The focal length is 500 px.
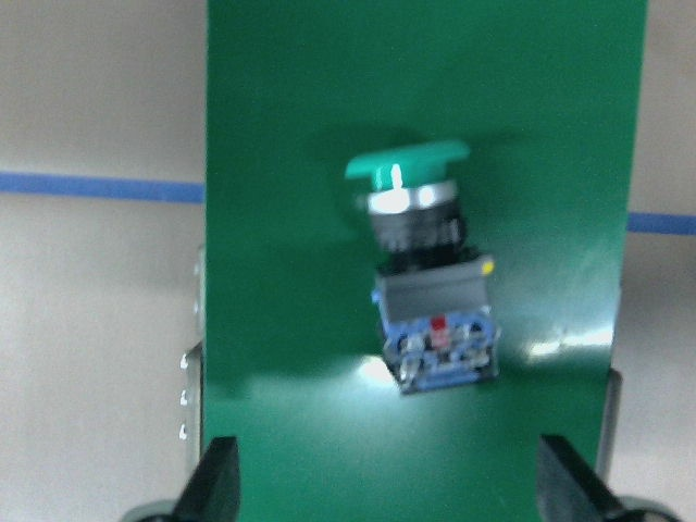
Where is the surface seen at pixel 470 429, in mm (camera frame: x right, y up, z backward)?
(44, -63, -187)

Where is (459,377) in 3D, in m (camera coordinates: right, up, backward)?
(0.036, -0.040, -0.171)

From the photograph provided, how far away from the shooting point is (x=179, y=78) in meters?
0.237

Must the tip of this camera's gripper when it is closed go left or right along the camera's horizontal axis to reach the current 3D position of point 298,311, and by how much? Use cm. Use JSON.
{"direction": "left", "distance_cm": 3.1}

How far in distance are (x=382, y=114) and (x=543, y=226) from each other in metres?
0.069

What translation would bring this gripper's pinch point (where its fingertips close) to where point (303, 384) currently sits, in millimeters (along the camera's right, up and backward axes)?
(-29, 14, -21)

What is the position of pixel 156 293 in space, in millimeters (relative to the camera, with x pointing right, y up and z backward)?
(-97, -16, -249)

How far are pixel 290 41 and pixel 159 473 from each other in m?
0.221

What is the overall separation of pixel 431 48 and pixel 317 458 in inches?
5.92

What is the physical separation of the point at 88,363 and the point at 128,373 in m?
0.021

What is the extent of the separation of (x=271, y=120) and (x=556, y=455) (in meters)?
0.133

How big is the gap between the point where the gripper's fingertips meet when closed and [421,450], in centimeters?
3.2

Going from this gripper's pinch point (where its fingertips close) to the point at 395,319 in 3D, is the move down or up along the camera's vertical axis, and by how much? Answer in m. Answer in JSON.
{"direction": "up", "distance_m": 0.040}

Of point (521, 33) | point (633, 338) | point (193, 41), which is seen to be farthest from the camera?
point (633, 338)

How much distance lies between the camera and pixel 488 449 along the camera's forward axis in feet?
0.617

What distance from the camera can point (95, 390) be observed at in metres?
0.255

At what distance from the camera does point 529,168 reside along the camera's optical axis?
0.573ft

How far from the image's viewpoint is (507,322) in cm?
18.2

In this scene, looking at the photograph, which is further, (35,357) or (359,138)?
(35,357)

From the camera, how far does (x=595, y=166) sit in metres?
0.175

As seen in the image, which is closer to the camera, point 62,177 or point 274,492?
point 274,492

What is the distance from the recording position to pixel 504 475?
19.0 cm

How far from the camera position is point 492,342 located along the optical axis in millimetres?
166

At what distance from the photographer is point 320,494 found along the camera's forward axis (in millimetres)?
188

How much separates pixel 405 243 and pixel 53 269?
0.609 feet

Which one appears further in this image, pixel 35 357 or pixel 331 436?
pixel 35 357

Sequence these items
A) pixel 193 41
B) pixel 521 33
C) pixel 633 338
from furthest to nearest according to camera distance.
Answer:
pixel 633 338 → pixel 193 41 → pixel 521 33
